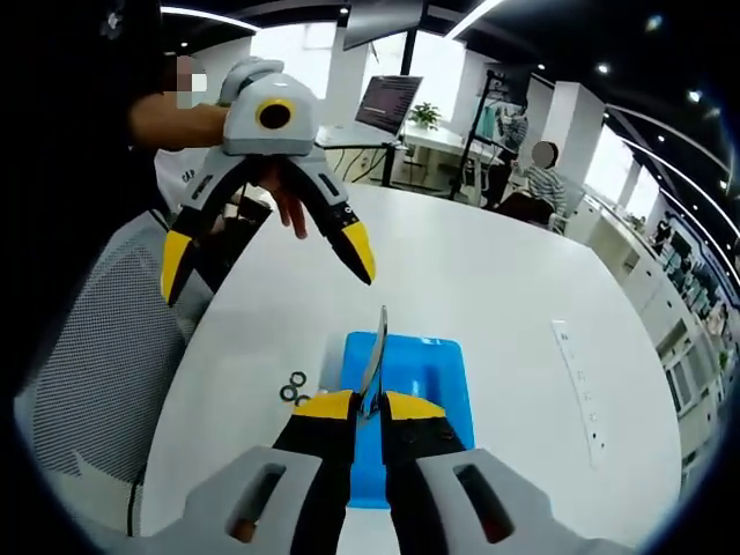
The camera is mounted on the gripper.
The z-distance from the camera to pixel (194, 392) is 20.0 centimetres.
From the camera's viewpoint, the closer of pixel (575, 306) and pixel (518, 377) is pixel (518, 377).
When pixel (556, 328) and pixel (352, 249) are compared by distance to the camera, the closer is pixel (352, 249).
